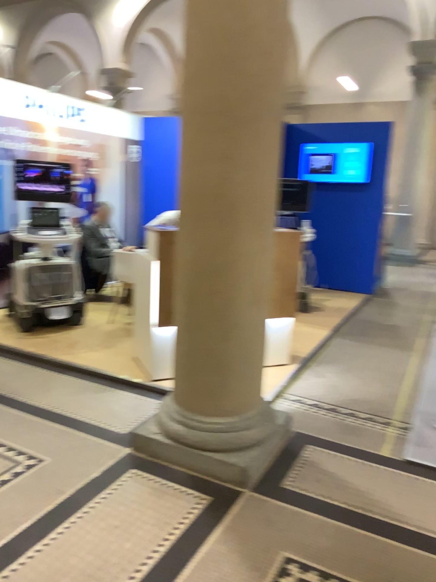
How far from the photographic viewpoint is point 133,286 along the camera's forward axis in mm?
4727

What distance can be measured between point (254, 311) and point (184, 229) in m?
0.56

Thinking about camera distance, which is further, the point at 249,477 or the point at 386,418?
the point at 386,418

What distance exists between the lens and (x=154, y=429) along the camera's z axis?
2.72 metres

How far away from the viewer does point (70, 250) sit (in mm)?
4758

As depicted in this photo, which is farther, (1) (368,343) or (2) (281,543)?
(1) (368,343)

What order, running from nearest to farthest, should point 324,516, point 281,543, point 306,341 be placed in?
point 281,543 → point 324,516 → point 306,341

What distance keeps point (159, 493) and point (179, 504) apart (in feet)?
0.43

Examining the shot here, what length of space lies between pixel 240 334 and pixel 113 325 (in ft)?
8.52

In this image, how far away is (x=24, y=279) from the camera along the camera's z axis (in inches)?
184

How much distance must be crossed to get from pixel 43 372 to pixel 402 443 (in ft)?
8.53

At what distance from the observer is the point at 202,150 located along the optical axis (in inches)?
92.4

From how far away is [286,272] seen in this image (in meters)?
3.75

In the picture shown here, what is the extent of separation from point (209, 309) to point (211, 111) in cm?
97

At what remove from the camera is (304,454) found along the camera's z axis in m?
2.74

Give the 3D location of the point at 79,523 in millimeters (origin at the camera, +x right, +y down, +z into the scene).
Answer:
(-602, 1041, 2107)

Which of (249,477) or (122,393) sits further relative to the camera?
(122,393)

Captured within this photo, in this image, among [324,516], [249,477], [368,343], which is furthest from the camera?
[368,343]

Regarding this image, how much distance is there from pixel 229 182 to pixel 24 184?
2.87 m

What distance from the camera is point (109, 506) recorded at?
2223mm

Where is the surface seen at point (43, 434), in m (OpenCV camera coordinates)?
(-1.02, 0.88, 2.82)

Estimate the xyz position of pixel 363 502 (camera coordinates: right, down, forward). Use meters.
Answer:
(0.71, 1.05, 2.33)

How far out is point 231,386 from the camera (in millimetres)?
2543
